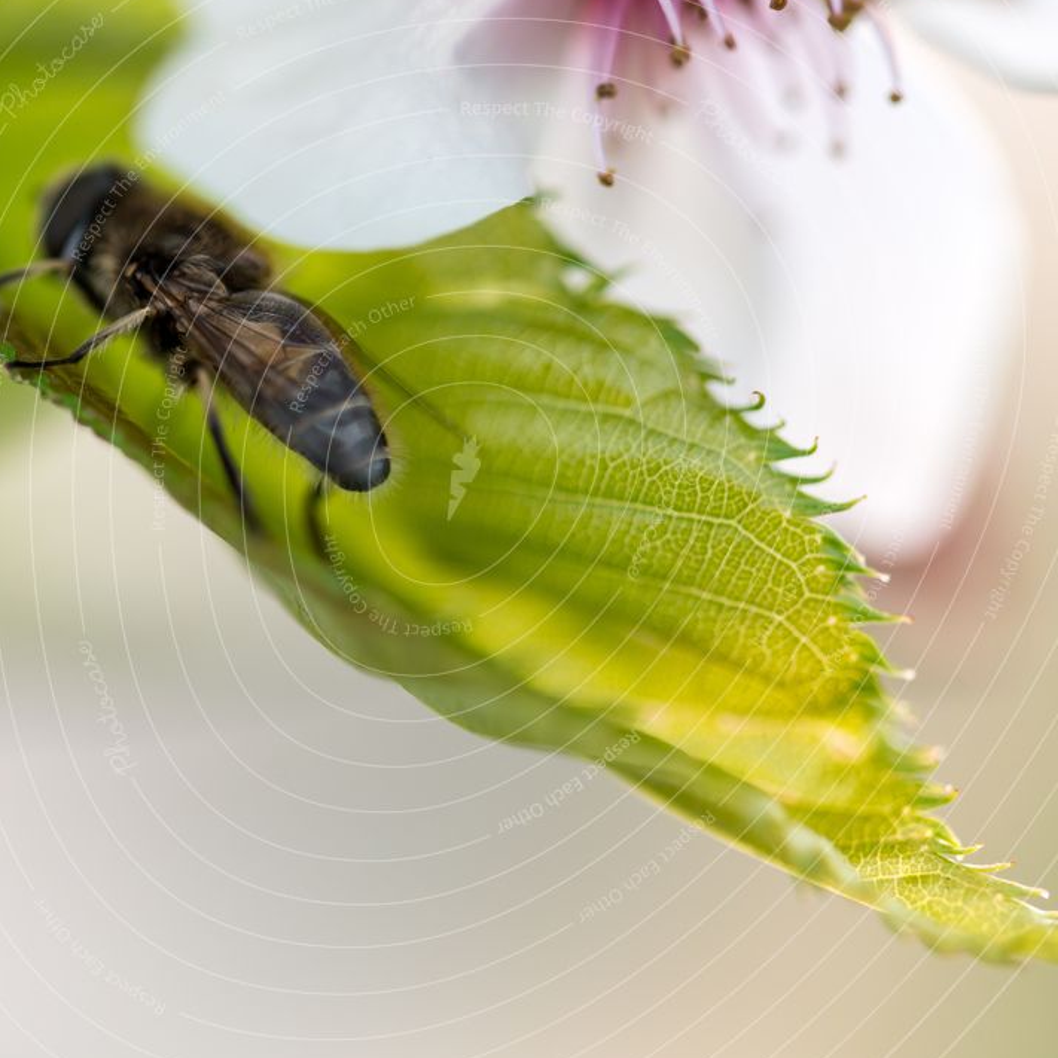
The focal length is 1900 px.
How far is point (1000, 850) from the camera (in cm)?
6.0
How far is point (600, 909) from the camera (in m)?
0.059
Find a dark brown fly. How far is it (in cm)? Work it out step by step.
Pixel: (207, 320)
Opposite edges: (52, 189), (389, 469)
Size in pixels = √((389 − 52)² + (469 − 189)²) = 438 px
Actual size ≈ 1.1 cm
Depth = focal length × actual size ÷ size in pixels = 1900 × 1.1 ÷ 438 = 4.8 cm
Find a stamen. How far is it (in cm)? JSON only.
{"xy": [607, 75], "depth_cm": 5.7}
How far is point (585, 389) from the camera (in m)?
0.053
